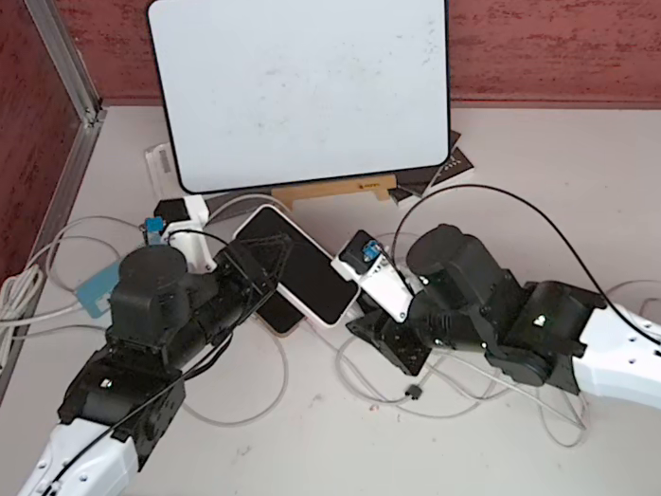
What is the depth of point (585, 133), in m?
1.223
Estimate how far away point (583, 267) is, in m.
0.581
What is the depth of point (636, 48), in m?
1.173
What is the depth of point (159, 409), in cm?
57.0
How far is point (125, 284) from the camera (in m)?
0.575
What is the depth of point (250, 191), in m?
1.046
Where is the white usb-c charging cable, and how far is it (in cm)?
(283, 356), 93.5 cm
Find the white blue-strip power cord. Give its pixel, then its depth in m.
(23, 284), 0.999 m
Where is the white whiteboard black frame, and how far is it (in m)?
(283, 82), 0.992 m
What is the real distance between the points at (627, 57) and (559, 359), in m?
0.793
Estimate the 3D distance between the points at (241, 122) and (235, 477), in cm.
47.6
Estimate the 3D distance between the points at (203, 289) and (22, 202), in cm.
54.9
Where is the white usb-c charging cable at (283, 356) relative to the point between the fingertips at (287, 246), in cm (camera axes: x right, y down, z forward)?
-2.8, 16.8, 15.8
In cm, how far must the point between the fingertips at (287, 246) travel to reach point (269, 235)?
2.6
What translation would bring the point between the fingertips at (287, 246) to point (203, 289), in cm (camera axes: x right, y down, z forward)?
-6.8, 3.1, -10.3
